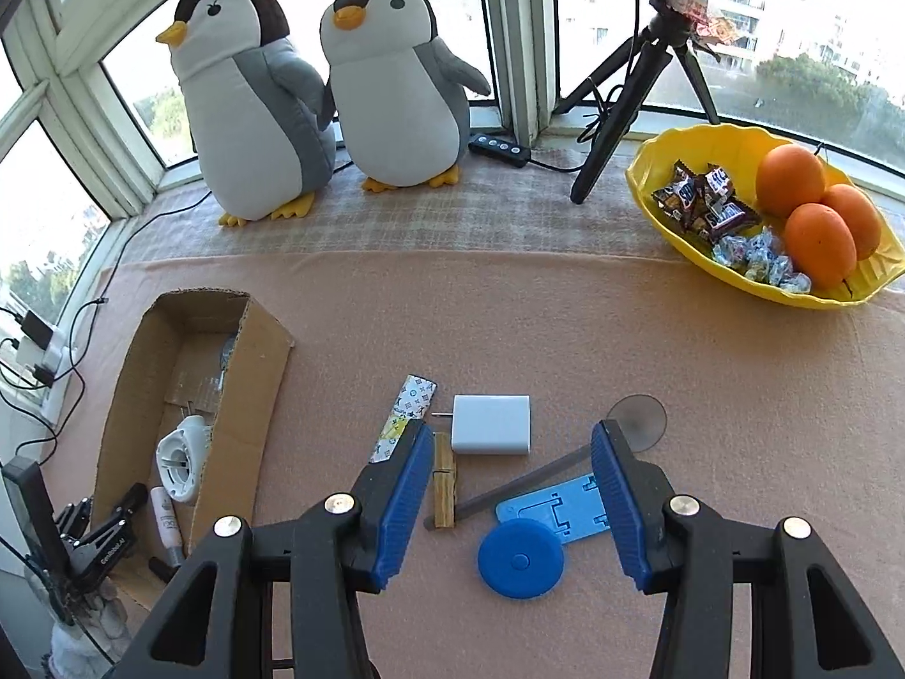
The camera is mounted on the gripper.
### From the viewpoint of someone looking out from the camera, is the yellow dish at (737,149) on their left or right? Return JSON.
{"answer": "right"}

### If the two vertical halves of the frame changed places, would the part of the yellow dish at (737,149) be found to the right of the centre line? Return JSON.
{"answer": "no"}

